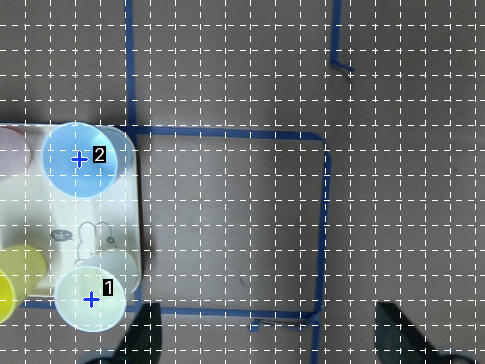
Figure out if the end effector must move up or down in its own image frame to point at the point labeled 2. up
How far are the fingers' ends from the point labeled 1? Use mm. ~342 mm
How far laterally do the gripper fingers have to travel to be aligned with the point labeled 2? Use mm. 208 mm left
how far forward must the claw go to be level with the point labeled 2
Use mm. ~259 mm
